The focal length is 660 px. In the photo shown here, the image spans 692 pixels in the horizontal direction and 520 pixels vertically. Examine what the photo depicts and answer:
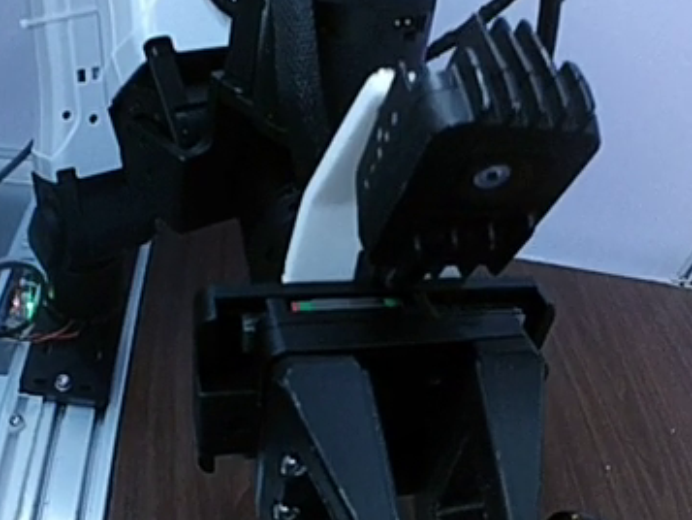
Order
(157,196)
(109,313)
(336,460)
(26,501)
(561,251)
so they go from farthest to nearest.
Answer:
1. (561,251)
2. (109,313)
3. (26,501)
4. (157,196)
5. (336,460)

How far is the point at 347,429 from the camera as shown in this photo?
0.138 metres

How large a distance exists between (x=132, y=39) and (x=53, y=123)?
0.496ft

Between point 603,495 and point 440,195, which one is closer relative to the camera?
point 440,195

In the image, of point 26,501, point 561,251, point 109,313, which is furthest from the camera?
point 561,251

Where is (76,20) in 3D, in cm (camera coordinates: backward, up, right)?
(-36.0, 14.8, -16.2)

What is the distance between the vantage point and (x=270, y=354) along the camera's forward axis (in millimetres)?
148

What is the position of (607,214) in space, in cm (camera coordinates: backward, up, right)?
(-79.2, 6.0, 33.3)

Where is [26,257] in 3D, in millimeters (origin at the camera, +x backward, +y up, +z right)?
(-542, 5, -286)

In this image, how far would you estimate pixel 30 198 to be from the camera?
1.977 feet

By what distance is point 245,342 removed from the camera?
0.528 feet

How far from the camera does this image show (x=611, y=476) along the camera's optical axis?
52.6 centimetres

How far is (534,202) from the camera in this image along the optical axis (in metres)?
0.125

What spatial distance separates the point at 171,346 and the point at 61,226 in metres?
0.151

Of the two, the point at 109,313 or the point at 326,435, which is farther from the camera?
the point at 109,313

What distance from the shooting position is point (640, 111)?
2.281 ft

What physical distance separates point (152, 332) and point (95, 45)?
0.242 metres

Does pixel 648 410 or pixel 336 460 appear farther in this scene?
pixel 648 410

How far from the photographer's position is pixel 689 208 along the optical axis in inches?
31.37

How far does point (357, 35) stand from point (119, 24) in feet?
0.450

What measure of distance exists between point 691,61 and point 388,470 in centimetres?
70.2

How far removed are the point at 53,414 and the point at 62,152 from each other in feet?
0.623

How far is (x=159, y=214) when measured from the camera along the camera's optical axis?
26.9 cm
